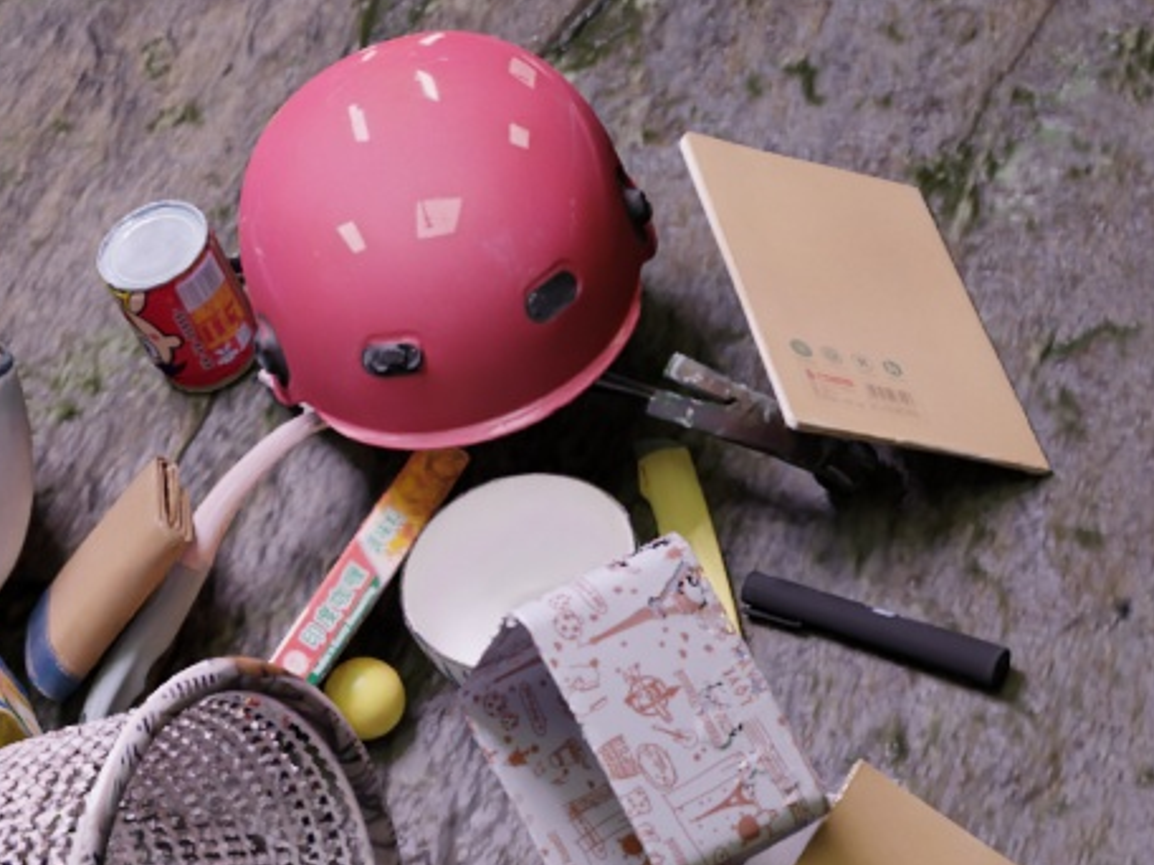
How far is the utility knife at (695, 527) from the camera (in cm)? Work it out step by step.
Opposite edges: (676, 442), (739, 637)
Actual span across the line of sight ~ 9.9 cm
Span in the image = sqrt((739 - 676)**2 + (637 - 442)**2) = 205 px
Focal length ~ 2320 px
Distance from the camera = focal length * actual span / span in the image = 2320 * 9.9 / 205 = 112.0 cm
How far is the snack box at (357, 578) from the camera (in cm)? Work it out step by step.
Opposite edges: (449, 448), (292, 675)
Actual span across the line of sight ~ 13.8 cm
Span in the image = sqrt((449 - 292)**2 + (675 - 448)**2) = 276 px
Distance from the camera = focal length * actual span / span in the image = 2320 * 13.8 / 276 = 116.0 cm
